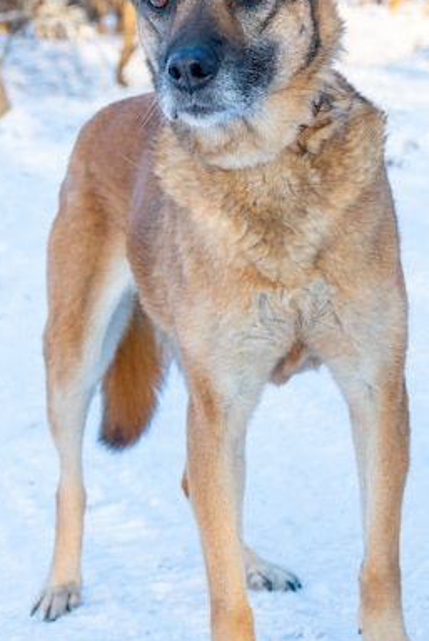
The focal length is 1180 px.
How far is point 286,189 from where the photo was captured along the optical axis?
3.14 metres

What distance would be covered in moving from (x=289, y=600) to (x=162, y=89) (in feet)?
5.17

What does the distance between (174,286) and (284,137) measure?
52 centimetres

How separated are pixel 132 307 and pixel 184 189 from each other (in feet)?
3.54

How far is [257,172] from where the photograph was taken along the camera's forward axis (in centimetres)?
317

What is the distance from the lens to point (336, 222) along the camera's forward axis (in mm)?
3061

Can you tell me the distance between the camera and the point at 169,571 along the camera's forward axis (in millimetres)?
3879

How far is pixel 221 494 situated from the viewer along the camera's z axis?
3.05 m

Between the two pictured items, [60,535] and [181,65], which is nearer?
[181,65]

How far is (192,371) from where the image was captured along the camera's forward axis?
3116 mm

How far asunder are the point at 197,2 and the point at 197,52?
0.24 meters

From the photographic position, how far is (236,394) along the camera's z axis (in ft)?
10.2

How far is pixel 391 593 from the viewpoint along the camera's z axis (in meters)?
3.08

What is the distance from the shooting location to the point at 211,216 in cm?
320

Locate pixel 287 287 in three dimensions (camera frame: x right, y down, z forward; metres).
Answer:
(0.19, -0.08, 3.05)

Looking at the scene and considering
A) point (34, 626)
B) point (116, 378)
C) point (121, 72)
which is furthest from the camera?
point (121, 72)

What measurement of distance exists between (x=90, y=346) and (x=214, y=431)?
1.19m

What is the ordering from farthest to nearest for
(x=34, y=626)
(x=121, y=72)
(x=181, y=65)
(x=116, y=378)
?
(x=121, y=72) → (x=116, y=378) → (x=34, y=626) → (x=181, y=65)

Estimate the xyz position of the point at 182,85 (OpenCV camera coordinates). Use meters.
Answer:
(-0.08, -0.60, 3.01)

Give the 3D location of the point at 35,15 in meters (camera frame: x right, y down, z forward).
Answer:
(-2.02, -3.43, 13.21)

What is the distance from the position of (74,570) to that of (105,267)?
1030 millimetres

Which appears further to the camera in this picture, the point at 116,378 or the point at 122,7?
the point at 122,7

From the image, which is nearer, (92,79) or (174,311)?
(174,311)
